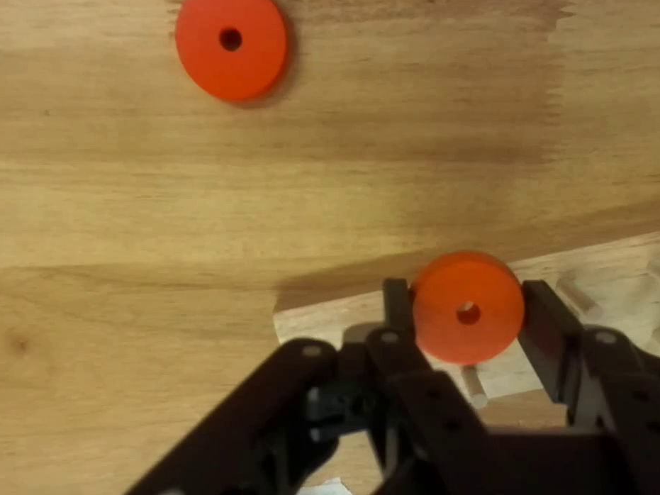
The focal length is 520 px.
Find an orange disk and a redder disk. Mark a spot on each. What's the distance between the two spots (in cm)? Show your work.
Orange disk: at (449, 333), depth ≈ 16.0 cm
Redder disk: at (232, 69), depth ≈ 16.7 cm
Gap across the image ≈ 10.8 cm
Depth gap = 16.7 - 16.0 = 0.7 cm
Distance = sqrt(gap across the image^2 + depth gap^2) = sqrt(10.8^2 + 0.7^2) = 10.8 cm
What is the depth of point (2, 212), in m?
0.189
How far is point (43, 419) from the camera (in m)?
0.213
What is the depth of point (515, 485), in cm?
7.3
